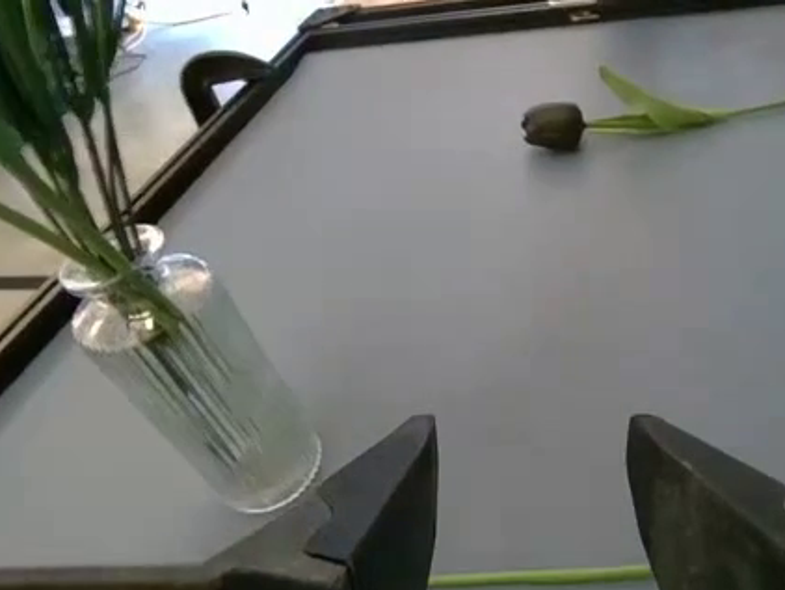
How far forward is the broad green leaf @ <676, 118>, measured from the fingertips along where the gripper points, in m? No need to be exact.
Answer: 0.37 metres
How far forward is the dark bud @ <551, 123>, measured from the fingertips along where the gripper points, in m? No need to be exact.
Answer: 0.37 metres
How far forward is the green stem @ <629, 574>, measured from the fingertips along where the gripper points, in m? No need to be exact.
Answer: 0.09 metres
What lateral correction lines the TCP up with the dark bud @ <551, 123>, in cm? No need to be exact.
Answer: 4 centimetres to the right
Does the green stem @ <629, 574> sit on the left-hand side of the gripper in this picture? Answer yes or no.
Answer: no
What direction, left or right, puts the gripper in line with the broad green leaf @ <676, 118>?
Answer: right
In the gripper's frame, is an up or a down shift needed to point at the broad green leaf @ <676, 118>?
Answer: up
